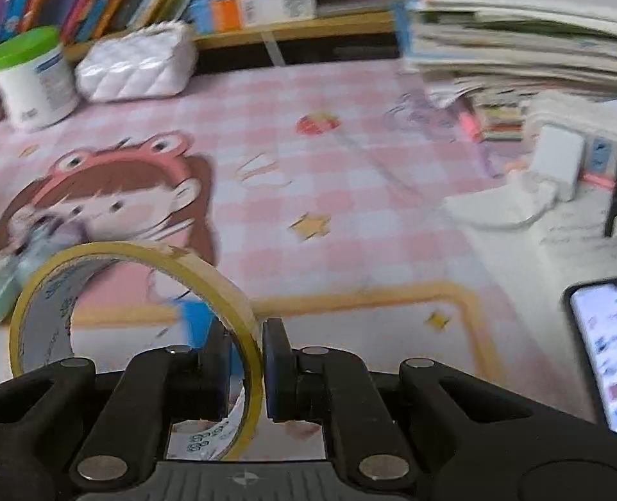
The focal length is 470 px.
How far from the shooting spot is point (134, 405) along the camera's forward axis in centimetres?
7.1

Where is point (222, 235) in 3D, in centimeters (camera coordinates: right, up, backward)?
(-6.0, 1.0, -33.2)

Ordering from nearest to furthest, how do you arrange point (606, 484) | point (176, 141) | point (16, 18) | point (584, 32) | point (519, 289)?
point (606, 484)
point (519, 289)
point (584, 32)
point (176, 141)
point (16, 18)

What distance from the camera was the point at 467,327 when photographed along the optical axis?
0.865 ft

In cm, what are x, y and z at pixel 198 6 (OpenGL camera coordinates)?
(-12.7, 29.5, -51.5)

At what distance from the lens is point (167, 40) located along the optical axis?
1.557 ft

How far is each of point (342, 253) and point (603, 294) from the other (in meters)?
0.168

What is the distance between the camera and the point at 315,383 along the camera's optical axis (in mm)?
93

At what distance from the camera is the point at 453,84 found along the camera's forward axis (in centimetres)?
37.8

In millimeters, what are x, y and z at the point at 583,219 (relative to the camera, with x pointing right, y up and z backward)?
(199, 18, -302)

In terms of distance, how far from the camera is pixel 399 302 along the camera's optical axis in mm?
281

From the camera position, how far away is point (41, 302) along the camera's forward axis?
0.425ft

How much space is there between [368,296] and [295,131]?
0.201 meters

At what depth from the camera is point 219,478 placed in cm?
5.6

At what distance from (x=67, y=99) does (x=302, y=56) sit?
0.294m

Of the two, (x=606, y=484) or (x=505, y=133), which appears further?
(x=505, y=133)

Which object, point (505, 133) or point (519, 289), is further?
point (505, 133)

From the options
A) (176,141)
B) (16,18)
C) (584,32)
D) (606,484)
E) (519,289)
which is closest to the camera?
(606,484)

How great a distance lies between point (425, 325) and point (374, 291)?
3.8 cm

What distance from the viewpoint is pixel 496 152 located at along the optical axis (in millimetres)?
382

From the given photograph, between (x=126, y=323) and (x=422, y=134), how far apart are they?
289mm

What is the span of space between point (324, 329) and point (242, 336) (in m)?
0.162
